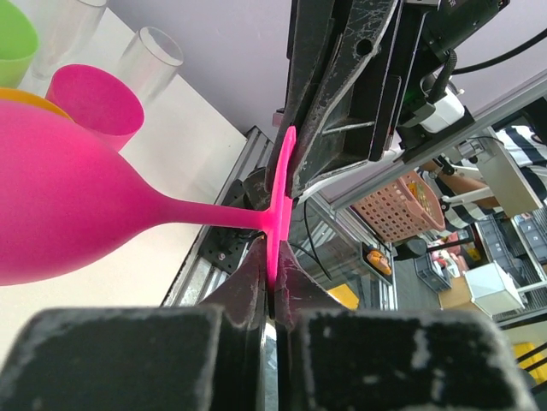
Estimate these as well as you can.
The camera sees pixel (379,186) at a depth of 0.824 metres.
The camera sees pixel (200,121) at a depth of 0.682 metres.
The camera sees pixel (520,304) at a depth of 3.292 metres.
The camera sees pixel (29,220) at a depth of 0.113 metres.
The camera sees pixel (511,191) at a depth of 0.922 metres.
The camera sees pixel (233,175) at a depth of 0.669 metres.
